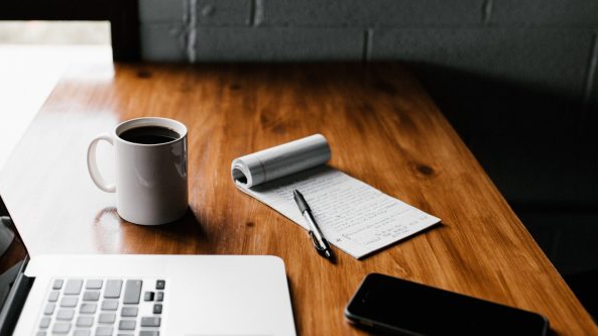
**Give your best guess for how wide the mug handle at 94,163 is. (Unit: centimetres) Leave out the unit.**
3.4

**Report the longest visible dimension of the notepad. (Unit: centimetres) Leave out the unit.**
19.9

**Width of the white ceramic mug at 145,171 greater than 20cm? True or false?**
false

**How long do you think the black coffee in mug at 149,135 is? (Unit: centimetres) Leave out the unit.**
5.8

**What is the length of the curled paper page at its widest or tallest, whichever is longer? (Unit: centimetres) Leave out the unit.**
10.9

